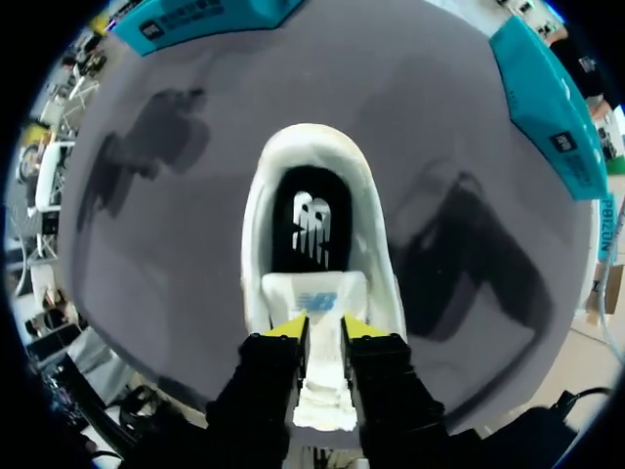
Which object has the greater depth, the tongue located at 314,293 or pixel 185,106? pixel 185,106
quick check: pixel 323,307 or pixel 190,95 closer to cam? pixel 323,307
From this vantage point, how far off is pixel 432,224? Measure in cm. 20.3
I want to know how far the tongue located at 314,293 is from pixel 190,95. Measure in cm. 29.4
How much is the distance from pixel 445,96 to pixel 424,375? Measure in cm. 38.6
